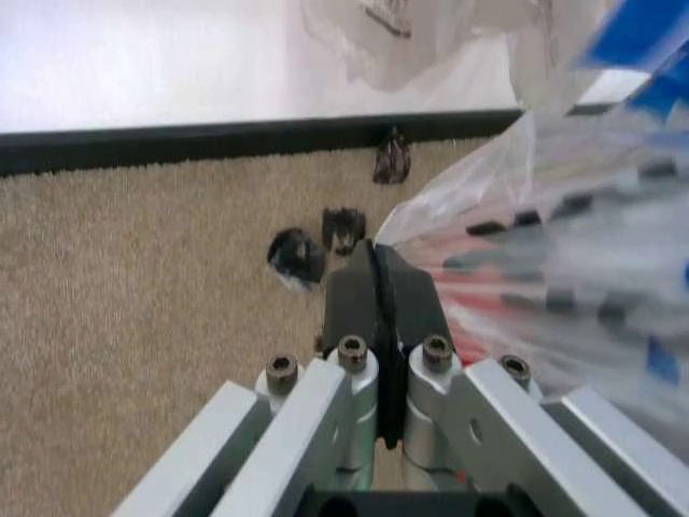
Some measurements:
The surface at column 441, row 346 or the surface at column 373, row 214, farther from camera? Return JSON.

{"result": "surface at column 373, row 214"}

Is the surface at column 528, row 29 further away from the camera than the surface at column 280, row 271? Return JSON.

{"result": false}

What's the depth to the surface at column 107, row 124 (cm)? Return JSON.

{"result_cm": 37.9}

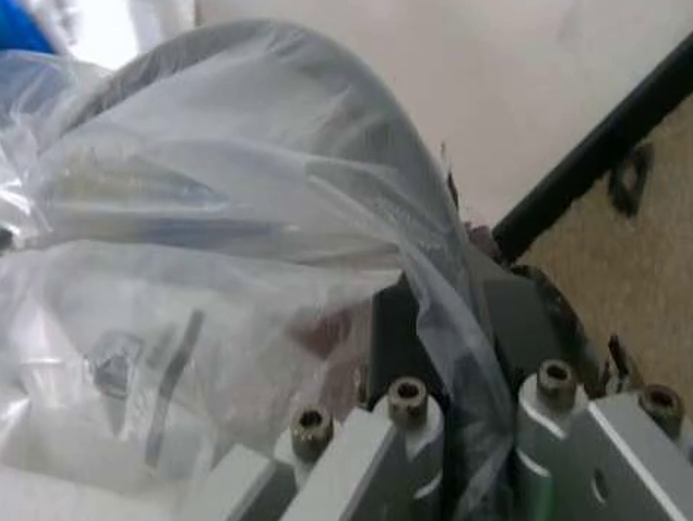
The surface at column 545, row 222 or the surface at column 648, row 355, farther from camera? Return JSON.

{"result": "surface at column 545, row 222"}

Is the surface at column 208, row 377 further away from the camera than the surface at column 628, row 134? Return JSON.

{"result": false}

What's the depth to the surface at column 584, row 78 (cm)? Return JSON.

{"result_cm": 47.4}

